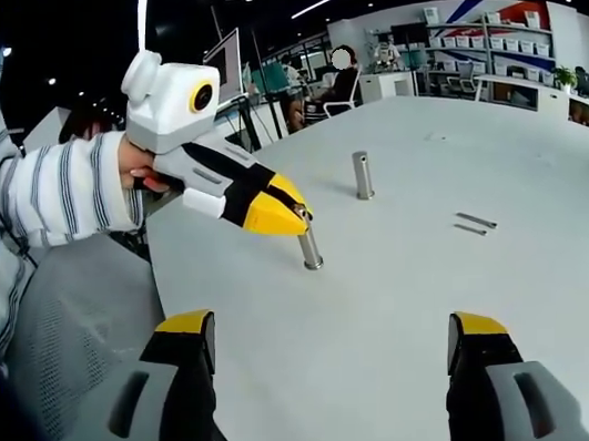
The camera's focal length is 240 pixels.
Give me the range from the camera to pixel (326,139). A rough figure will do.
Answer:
24 inches
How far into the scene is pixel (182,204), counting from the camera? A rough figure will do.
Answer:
21 inches
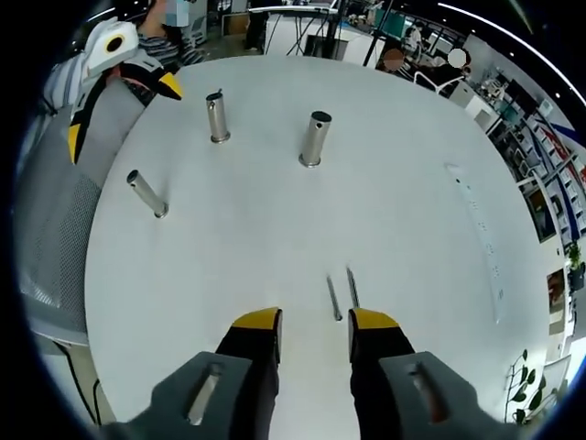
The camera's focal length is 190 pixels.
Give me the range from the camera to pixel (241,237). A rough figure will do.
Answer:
7 inches
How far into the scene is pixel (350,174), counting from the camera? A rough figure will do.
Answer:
9 inches
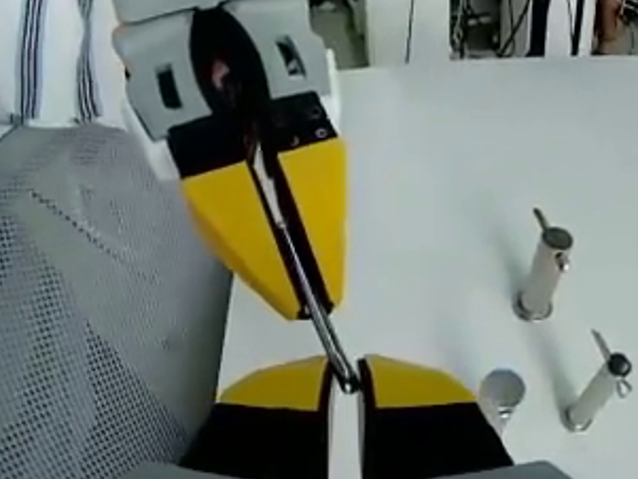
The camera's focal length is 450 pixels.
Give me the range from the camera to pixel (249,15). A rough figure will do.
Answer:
6 inches
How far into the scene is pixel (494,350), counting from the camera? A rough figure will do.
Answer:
10 inches
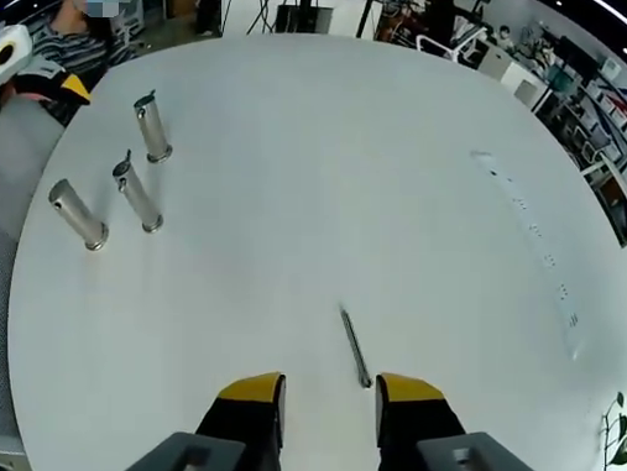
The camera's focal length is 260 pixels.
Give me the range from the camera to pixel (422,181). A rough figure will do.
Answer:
10 inches
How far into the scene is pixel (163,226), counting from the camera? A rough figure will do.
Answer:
7 inches
